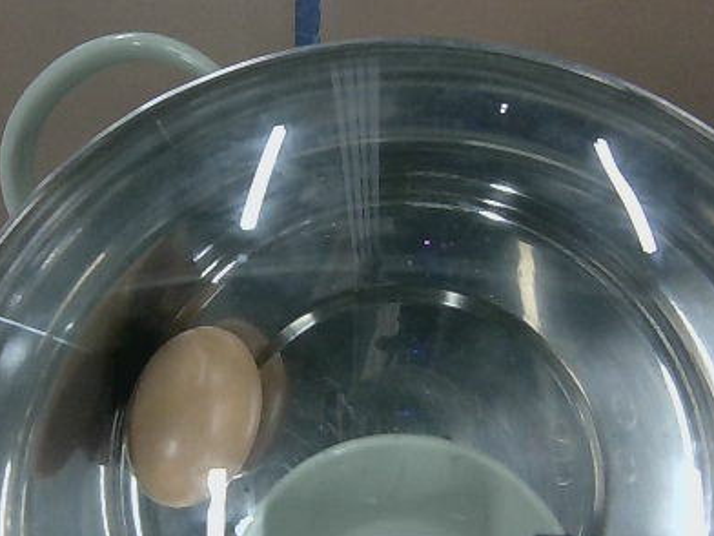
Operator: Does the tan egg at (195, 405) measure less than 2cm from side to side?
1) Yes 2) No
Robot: 2) No
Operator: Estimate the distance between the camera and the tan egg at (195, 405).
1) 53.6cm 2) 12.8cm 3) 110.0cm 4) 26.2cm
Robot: 4) 26.2cm
